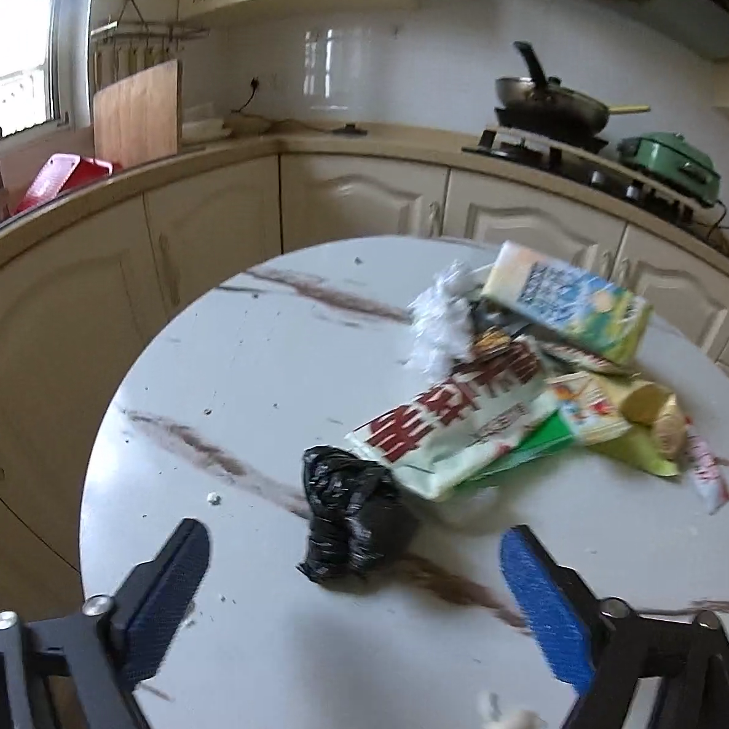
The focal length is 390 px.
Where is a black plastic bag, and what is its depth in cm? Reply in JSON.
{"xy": [361, 525], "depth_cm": 16.8}
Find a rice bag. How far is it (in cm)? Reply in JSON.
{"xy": [436, 439], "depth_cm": 22.5}
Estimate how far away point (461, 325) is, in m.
0.303
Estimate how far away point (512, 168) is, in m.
0.723
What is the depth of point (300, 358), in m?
0.299
